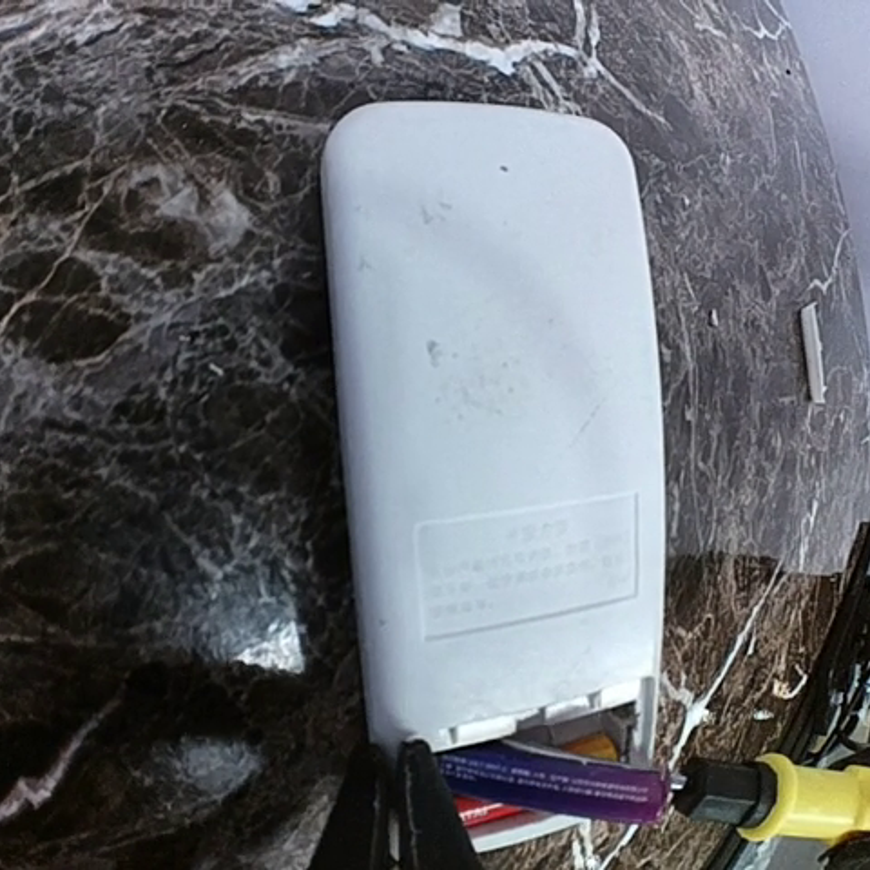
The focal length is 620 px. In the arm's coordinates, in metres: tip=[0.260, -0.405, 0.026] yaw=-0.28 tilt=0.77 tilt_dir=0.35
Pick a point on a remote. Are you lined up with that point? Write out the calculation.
Remote: pixel (495, 417)
Spot straight below the gripper: (352, 741)
Gap right in the image ~ 0.010 m
Gap up in the image ~ 0.056 m
Image right, in the arm's axes = (cos(yaw), sin(yaw)) = (cos(-0.28), sin(-0.28)) = (0.961, -0.276)
Image up, in the arm's axes = (-sin(yaw), cos(yaw)) = (0.276, 0.961)
Move = gap right * image right + gap up * image up = 0.010 * (0.961, -0.276) + 0.056 * (0.276, 0.961) = (0.025, 0.051) m
Target = tip + move = (0.260, -0.405) + (0.025, 0.051) = (0.285, -0.354) m
Length of the move = sqrt(0.025**2 + 0.051**2) = 0.057 m
Lined up (within 0.02 m)? 0.057 >= 0.02, so no
